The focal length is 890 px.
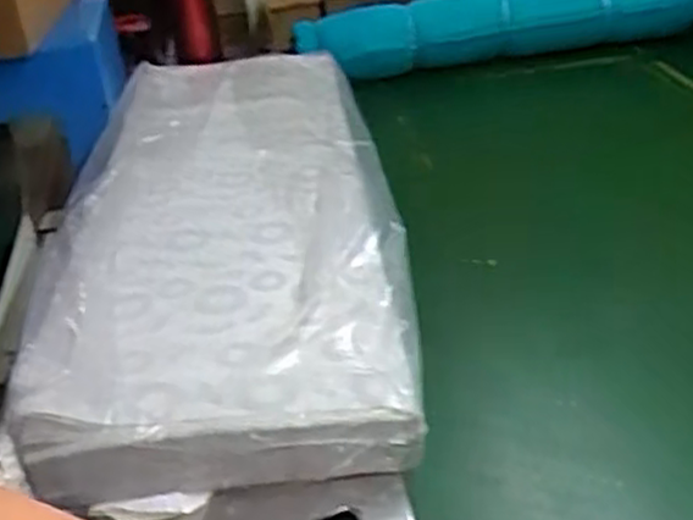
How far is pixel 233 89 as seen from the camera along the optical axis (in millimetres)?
1330

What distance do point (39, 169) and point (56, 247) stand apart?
45.1cm

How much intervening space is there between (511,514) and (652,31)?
4.104 ft

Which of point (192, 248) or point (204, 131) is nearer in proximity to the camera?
point (192, 248)

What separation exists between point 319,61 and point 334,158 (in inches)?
13.88

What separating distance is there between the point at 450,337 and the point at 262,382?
41.8cm

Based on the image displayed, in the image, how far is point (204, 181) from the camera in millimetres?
1048

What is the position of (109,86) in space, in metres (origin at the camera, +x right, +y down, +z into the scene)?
(-0.331, -0.243, 1.226)

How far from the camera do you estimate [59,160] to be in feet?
4.26

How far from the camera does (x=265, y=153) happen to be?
3.695 feet

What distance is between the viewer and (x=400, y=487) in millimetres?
692

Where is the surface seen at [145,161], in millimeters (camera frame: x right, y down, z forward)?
(-247, -121, 1084)

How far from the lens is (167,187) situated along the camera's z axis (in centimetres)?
103.8

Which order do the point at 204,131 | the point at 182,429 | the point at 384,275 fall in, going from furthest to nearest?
1. the point at 204,131
2. the point at 384,275
3. the point at 182,429

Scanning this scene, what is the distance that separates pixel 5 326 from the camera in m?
1.07

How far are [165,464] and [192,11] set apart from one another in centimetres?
100.9

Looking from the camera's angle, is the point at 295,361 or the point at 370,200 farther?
the point at 370,200

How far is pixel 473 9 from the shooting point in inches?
59.78

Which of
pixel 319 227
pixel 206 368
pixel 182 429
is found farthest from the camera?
pixel 319 227

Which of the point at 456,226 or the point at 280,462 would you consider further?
the point at 456,226

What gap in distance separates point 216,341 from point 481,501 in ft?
0.84

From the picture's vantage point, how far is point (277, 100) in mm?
1317

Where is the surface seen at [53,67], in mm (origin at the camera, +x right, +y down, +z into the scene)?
(-419, -274, 1251)
